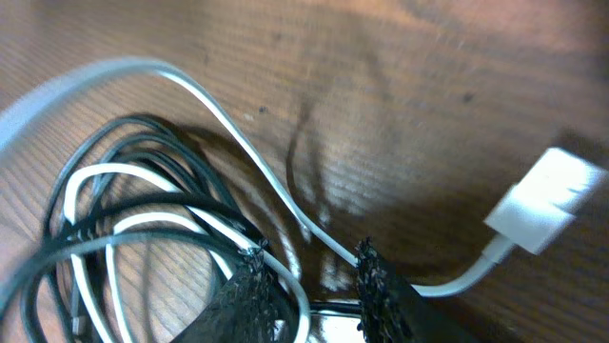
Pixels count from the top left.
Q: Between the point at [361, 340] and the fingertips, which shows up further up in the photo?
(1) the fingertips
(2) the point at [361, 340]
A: 1
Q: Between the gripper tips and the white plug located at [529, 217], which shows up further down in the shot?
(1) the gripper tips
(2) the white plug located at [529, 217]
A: 1
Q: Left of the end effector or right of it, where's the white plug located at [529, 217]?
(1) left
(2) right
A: 2
